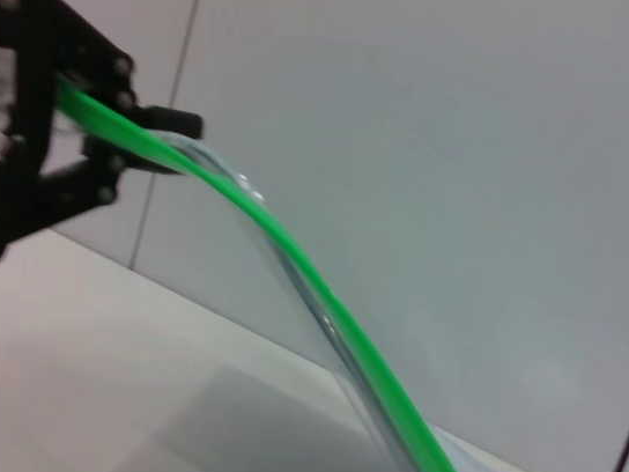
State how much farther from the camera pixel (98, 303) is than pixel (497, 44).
Pixel (98, 303) sits 7.9 cm further back.
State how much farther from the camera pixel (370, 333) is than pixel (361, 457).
Pixel (370, 333) sits 7.3 cm further back.
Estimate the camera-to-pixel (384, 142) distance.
I'd say 46.8 cm.
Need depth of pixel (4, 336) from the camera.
Roughly 41.9 cm from the viewpoint.
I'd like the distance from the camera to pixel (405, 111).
The depth is 46.0 cm.
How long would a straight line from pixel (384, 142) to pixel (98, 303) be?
It comes to 23.5 cm.
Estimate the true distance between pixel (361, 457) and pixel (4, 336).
I get 22.1 cm.
